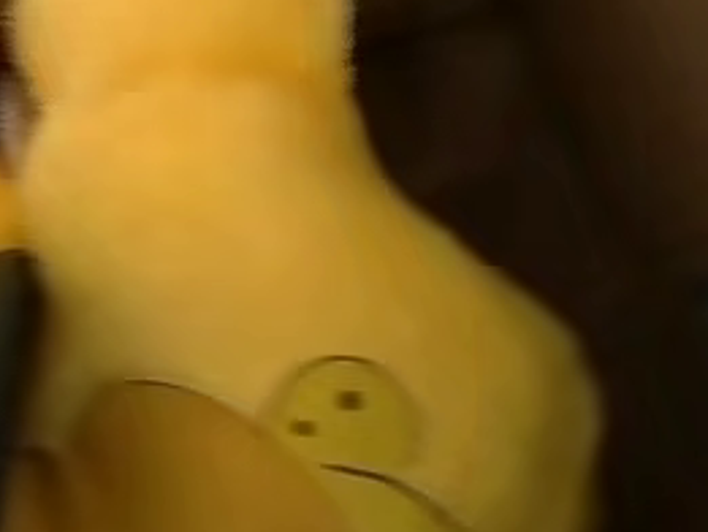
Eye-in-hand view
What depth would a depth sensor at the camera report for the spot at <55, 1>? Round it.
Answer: 4 inches
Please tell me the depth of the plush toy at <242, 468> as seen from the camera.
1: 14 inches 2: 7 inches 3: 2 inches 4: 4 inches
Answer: 4: 4 inches
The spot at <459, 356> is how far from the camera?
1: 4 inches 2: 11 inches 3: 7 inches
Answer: 1: 4 inches
